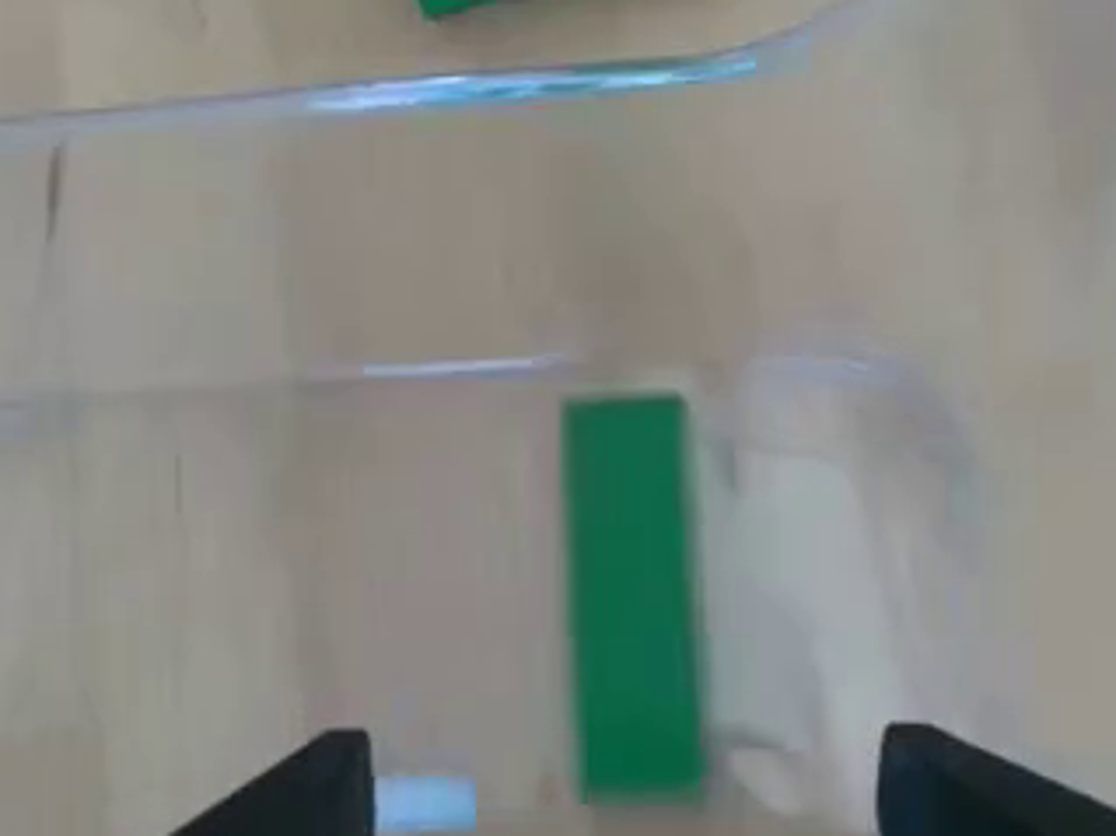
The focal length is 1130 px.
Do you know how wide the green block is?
approx. 0.027 metres

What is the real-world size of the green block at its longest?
approx. 0.086 metres

